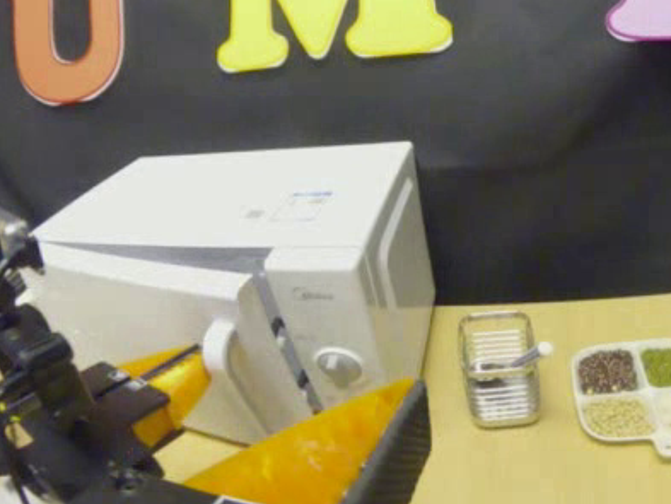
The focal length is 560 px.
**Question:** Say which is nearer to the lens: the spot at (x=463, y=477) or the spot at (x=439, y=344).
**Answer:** spot at (x=463, y=477)

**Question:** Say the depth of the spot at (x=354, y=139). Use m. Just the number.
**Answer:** 0.804

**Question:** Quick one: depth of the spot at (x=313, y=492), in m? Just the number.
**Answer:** 0.101

